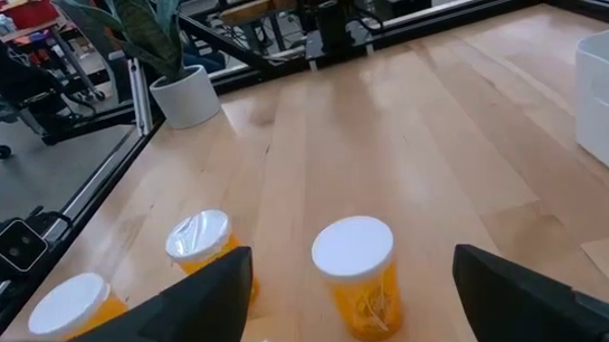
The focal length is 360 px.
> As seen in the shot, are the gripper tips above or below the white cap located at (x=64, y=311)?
Above
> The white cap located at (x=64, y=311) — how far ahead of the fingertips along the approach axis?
8.0 cm
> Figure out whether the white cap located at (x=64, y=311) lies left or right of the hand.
Left
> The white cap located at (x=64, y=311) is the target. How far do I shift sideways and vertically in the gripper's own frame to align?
16.8 cm left / 8.3 cm down
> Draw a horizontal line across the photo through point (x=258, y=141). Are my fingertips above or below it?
Below
